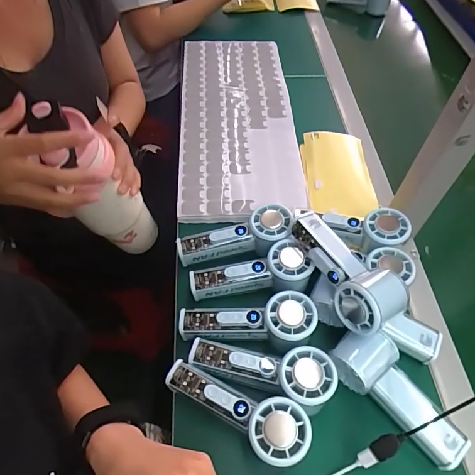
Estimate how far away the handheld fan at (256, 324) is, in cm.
43.3
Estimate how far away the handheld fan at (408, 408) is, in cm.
40.2
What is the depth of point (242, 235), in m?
0.473
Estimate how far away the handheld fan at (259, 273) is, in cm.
46.7
